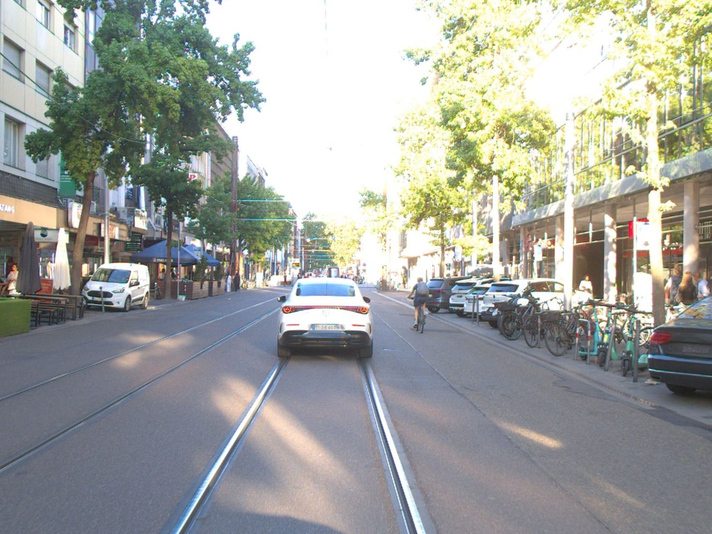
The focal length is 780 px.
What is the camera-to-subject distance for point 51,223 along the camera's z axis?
29801 millimetres

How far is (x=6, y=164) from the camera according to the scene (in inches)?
1247

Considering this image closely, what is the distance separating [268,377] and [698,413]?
598cm

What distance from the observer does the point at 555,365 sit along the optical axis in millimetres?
15236

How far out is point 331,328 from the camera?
45.4ft

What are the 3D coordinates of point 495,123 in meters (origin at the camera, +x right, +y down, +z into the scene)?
(5.00, -4.92, 28.18)

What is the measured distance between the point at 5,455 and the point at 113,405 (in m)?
2.58

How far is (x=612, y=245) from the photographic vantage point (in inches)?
1111

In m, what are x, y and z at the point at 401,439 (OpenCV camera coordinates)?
(0.44, 1.56, 7.38)

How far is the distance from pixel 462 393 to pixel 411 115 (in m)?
34.0

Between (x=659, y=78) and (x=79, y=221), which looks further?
(x=79, y=221)

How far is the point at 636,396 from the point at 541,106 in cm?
1880

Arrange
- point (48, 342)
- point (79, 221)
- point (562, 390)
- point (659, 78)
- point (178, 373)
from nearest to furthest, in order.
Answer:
point (562, 390)
point (178, 373)
point (659, 78)
point (48, 342)
point (79, 221)

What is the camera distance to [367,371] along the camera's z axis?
13004 mm

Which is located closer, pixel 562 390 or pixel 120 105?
pixel 562 390

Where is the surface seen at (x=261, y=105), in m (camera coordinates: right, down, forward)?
(-3.65, -5.96, 30.23)

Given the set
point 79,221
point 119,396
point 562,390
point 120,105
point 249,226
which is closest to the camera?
point 119,396

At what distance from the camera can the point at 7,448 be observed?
6.80m

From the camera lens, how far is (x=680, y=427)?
8827mm

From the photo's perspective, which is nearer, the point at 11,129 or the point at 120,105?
the point at 120,105

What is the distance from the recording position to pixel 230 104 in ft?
99.9

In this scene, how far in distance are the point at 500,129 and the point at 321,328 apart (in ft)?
57.2

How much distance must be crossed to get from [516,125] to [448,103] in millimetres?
2702
